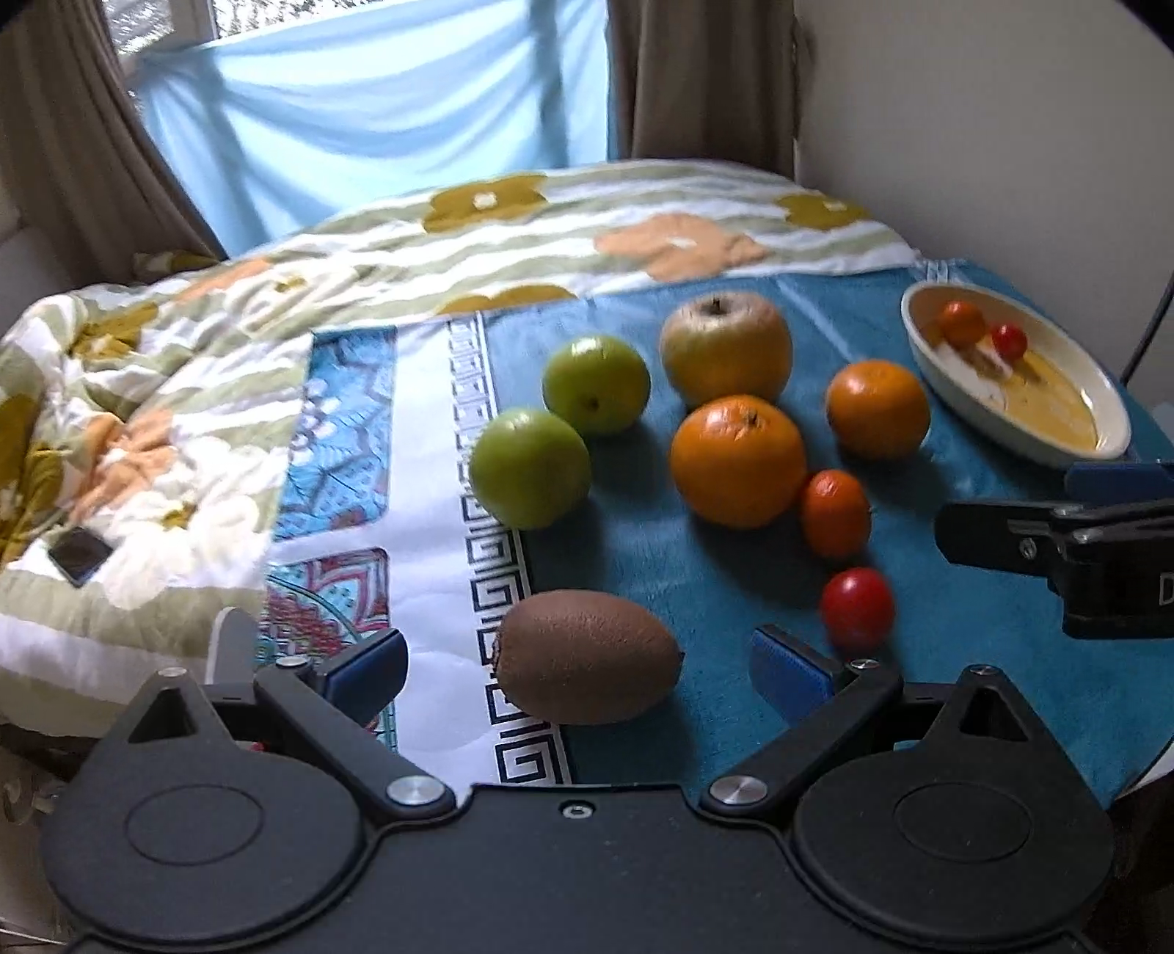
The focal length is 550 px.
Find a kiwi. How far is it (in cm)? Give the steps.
Pixel: (577, 657)
Endpoints: (494, 657), (682, 657)
Size in pixels = 682 − 494 = 188 px
Actual size ≈ 6.6 cm
Distance = focal length × actual size ÷ size in pixels = 550 × 6.6 ÷ 188 = 19.3 cm
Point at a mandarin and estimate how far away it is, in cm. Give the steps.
Pixel: (735, 455)
Endpoints: (700, 407), (777, 516)
Size in pixels = √((777 − 700)² + (516 − 407)²) = 133 px
Actual size ≈ 5.8 cm
Distance = focal length × actual size ÷ size in pixels = 550 × 5.8 ÷ 133 = 24.0 cm
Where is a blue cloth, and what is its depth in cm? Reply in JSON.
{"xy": [711, 581], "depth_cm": 23.1}
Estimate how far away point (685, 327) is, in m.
0.27
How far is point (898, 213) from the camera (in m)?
1.01
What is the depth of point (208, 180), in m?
1.10
